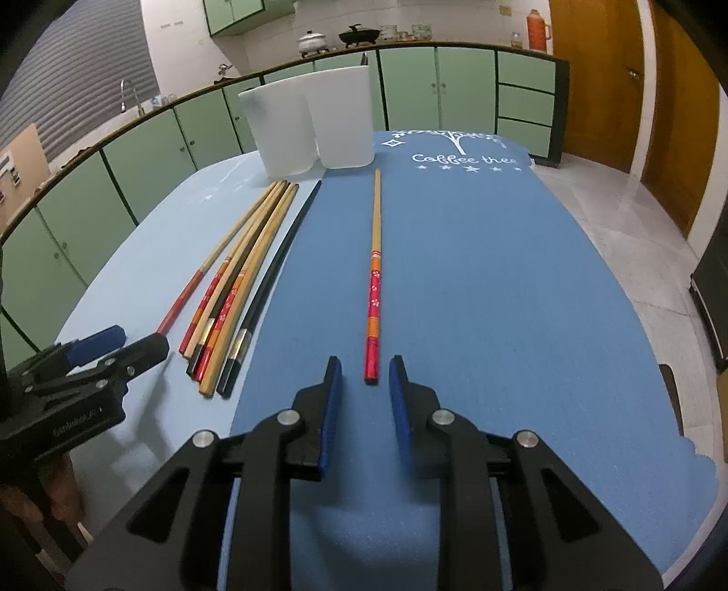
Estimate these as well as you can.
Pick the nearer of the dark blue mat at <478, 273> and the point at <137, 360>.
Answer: The point at <137, 360>
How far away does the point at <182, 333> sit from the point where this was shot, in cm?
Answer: ~16.1 cm
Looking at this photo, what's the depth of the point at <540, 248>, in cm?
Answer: ~17.3 cm
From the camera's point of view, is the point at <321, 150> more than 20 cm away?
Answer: Yep
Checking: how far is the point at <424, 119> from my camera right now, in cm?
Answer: ~151.8 cm
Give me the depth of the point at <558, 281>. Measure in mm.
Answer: ~150 mm
